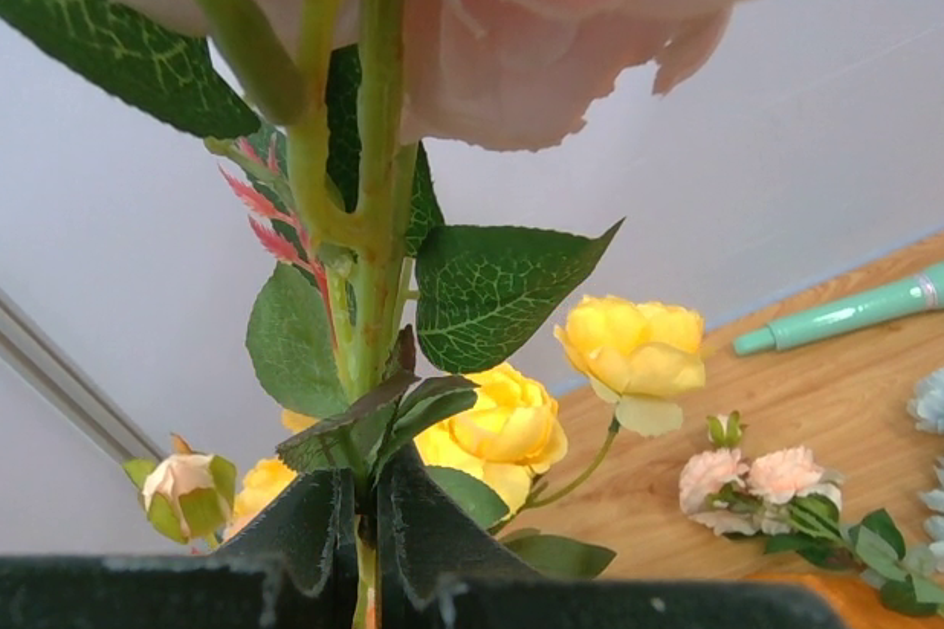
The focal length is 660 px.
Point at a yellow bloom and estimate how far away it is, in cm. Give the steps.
Pixel: (631, 342)
Endpoints: (569, 357), (704, 375)
Span in the image = √((704 − 569)² + (375 − 357)²) = 136 px
True span ≈ 4.9 cm
Distance = focal length × true span ÷ span in the image = 660 × 4.9 ÷ 136 = 23.8 cm
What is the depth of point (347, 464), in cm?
11.2
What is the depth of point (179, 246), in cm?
57.7
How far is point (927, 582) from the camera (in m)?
0.436
